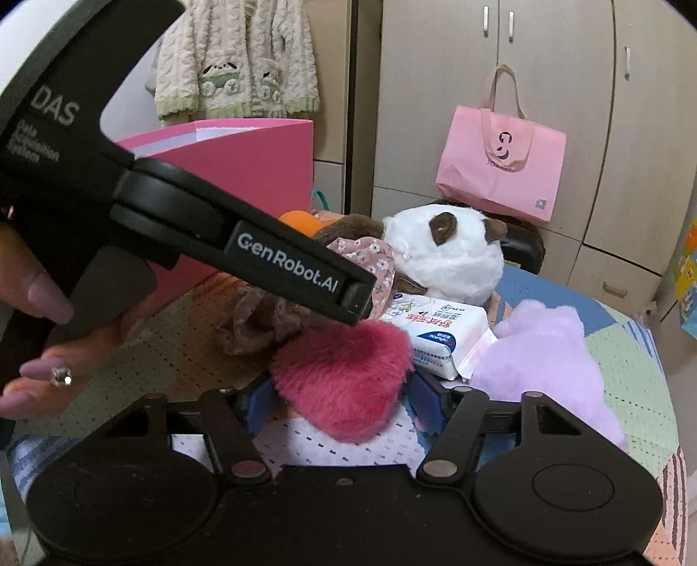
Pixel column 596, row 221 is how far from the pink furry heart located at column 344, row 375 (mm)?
989 millimetres.

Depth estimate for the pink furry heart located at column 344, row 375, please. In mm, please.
133 millimetres.

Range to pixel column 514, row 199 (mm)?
692 millimetres.

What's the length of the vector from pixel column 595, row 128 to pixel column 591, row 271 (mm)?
445 millimetres.

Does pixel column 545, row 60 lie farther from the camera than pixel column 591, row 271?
Nope.

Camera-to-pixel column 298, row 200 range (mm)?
327 millimetres.

